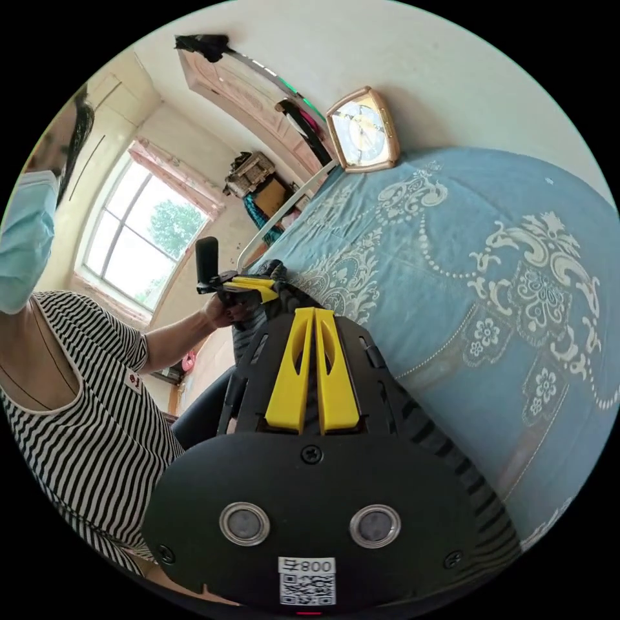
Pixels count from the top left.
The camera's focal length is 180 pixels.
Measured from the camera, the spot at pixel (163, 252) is 2.47 m away.
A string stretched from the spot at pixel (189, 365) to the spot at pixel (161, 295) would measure 1.43 m.
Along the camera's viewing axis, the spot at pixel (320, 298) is 0.44 m out.
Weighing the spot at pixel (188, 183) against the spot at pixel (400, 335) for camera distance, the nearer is the spot at pixel (400, 335).
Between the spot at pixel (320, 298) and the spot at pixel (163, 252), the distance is 3.44 m.
